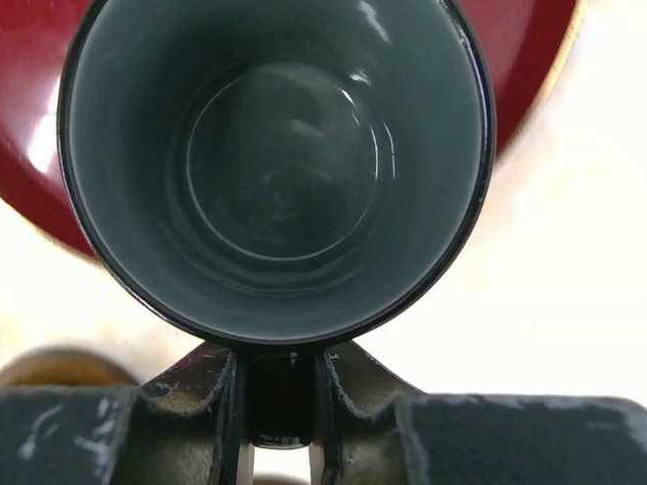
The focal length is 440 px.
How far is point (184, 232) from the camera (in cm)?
12.3
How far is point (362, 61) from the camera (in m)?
0.117
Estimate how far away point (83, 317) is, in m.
0.238
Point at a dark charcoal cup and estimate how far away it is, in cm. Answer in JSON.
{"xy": [275, 123], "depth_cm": 13.1}
